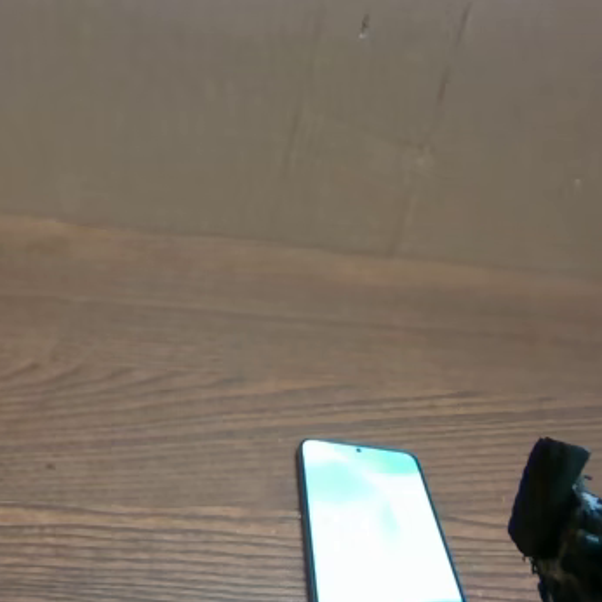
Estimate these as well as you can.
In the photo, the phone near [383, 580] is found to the right of the gripper.
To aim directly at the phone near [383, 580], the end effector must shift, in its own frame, down.
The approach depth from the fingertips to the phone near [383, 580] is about 118mm.
